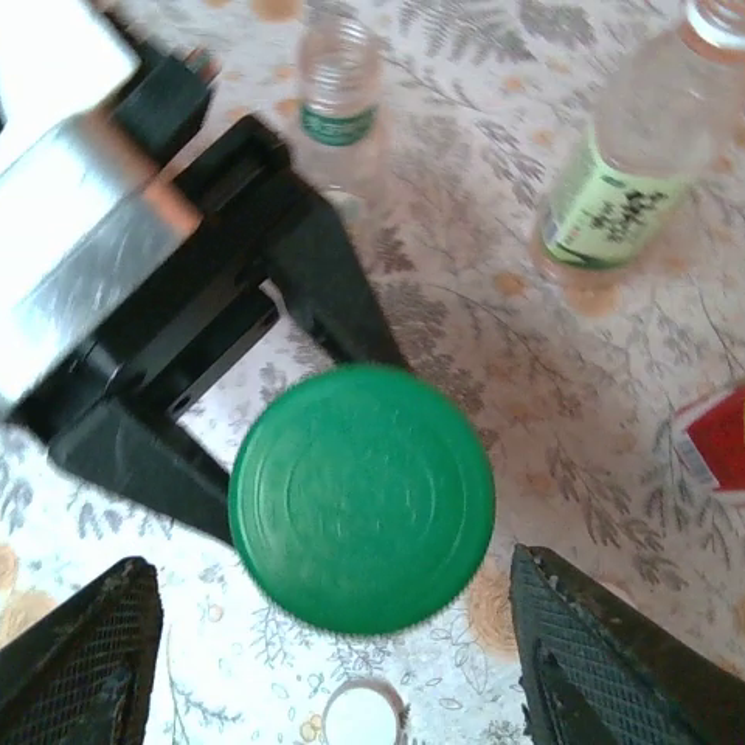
Query: Imagine walking toward the camera from a point far beyond both objects along its line of sight. Which would you reach second, the white bottle cap at pixel [363, 710] or the green cap at pixel [360, 492]?
Result: The green cap
Query: Cutting a taut straight cable from the camera to each object, which object, the white bottle cap at pixel [363, 710] or the green cap at pixel [360, 492], gets the shorter cable?
Result: The green cap
Query: Which side of the photo, bottom or top, should a crop start from so that the white bottle cap at pixel [363, 710] disappears before the green cap at pixel [360, 492]?
Result: Bottom
